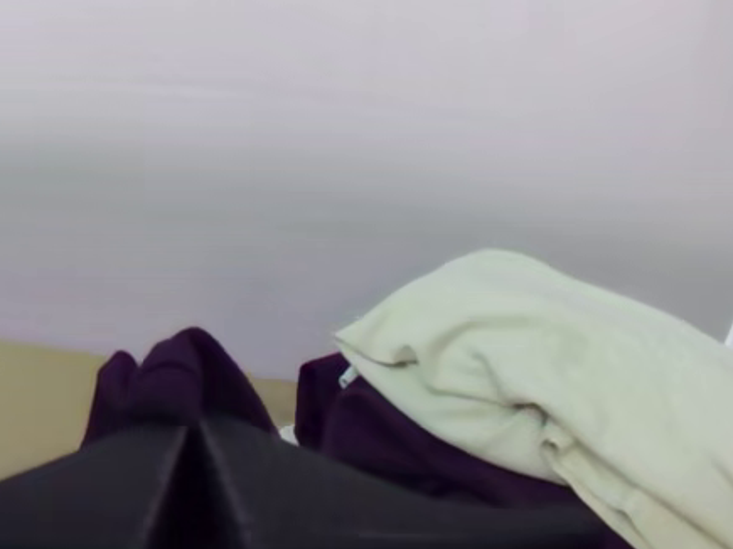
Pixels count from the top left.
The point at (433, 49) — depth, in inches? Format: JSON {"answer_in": 17.4}
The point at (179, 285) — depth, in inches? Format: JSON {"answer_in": 19.6}
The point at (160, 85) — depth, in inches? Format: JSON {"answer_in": 16.5}
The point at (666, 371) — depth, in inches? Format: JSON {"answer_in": 10.4}
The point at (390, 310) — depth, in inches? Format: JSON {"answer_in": 12.3}
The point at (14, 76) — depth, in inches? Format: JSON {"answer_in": 15.5}
